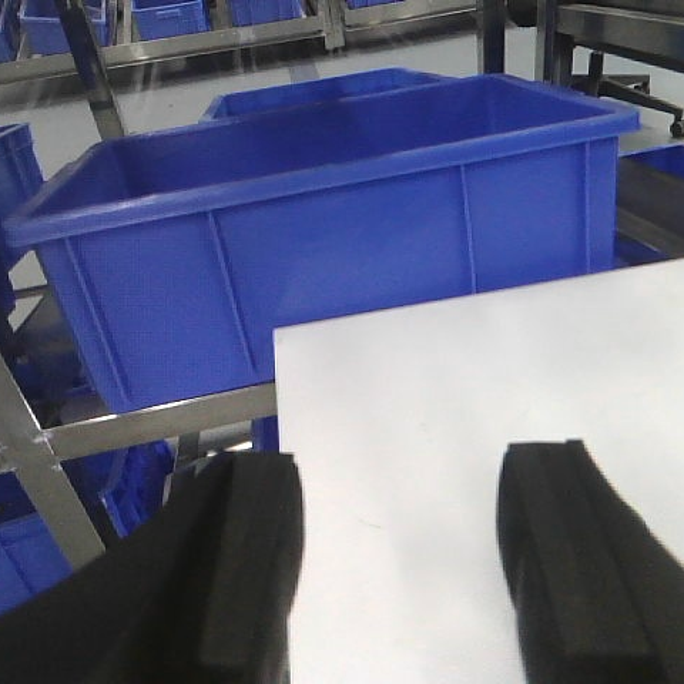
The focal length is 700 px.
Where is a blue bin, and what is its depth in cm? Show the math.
Pixel: (188, 241)
Opposite edges: (54, 289), (615, 170)
Size in pixels = sqrt((615 - 54)^2 + (289 - 170)^2) = 573 px
Physical size ≈ 43.6 cm
Depth = focal length * physical size / size in pixels = 700 * 43.6 / 573 = 53.3 cm
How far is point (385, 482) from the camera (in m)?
0.416
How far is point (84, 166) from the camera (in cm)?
66.7
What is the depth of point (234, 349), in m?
0.558
